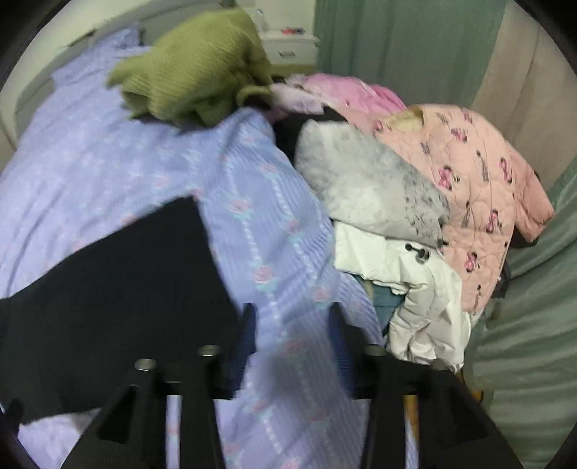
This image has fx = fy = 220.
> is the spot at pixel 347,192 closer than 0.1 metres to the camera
No
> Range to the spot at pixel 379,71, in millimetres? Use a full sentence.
From the viewpoint of this photo, the spot at pixel 379,71 is 777 millimetres away.
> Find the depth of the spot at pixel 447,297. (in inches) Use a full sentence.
The range from the camera to the spot at pixel 447,297 is 10.3 inches.
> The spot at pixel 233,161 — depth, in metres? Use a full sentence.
Relative to the camera, the spot at pixel 233,161 sits at a depth of 0.277 metres.
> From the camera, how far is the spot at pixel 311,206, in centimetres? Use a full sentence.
The spot at pixel 311,206 is at a depth of 27.7 centimetres.
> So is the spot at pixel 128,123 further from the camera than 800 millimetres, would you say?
No
